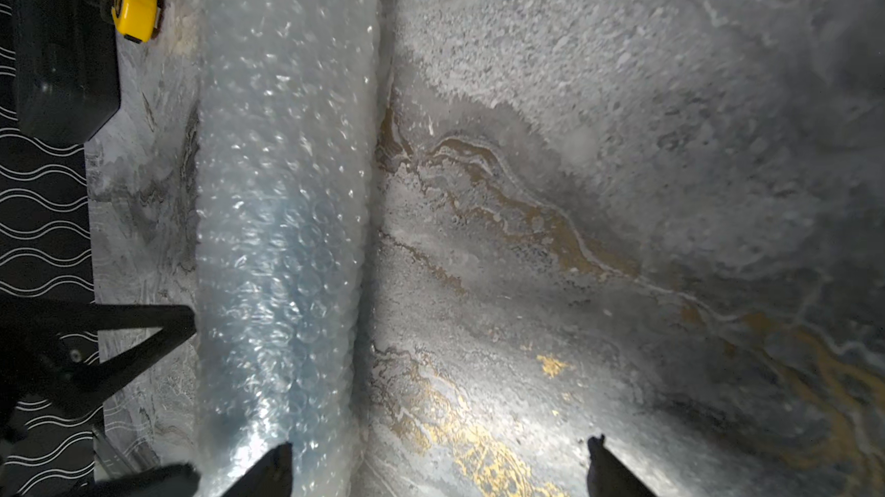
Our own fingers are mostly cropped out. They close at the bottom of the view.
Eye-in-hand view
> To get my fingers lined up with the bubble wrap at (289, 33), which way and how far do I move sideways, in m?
left: 0.061 m
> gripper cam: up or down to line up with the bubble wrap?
up
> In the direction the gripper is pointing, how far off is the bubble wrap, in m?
around 0.093 m
